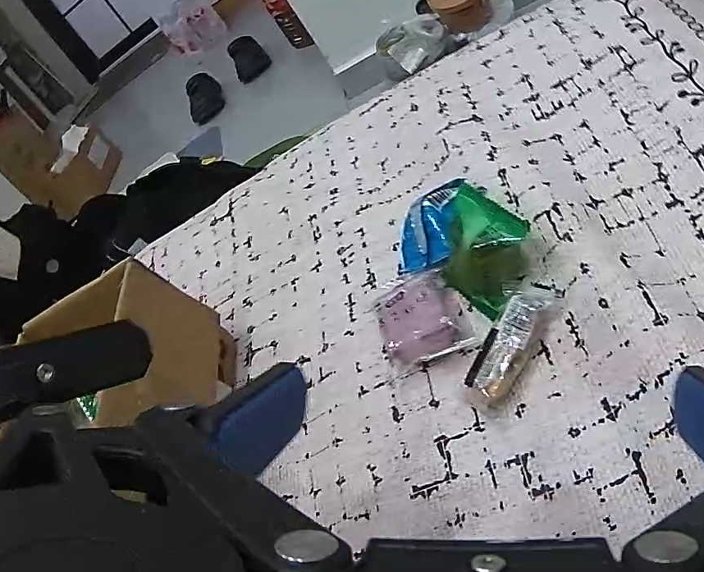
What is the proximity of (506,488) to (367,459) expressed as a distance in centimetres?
7.8

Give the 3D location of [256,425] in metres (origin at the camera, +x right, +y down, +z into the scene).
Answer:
(-0.019, 0.026, 0.113)

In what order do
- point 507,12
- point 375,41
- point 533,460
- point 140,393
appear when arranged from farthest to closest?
point 375,41, point 507,12, point 140,393, point 533,460

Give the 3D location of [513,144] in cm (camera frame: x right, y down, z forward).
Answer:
(9.5, -8.5, 35.1)

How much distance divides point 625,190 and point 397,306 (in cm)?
13.5

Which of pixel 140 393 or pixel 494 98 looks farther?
pixel 494 98

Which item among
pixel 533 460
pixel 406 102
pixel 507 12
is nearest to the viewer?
pixel 533 460

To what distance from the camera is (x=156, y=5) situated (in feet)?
7.856

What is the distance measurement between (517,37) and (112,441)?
0.417m

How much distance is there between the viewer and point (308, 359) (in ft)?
1.222

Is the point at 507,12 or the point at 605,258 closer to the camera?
the point at 605,258

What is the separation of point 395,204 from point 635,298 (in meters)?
0.187

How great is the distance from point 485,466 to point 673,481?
0.087 meters

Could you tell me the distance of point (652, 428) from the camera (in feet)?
0.729

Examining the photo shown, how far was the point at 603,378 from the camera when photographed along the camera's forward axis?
0.250m

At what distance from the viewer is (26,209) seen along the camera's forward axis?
1.492m

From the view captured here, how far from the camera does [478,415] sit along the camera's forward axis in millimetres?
285

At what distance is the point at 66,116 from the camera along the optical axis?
289.8 cm

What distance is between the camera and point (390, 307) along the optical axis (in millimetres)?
324

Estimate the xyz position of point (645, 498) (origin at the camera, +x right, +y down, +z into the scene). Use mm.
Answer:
(112, 88, 215)

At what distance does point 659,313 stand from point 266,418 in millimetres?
188

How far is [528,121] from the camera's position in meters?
0.365

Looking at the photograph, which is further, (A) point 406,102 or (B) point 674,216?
(A) point 406,102
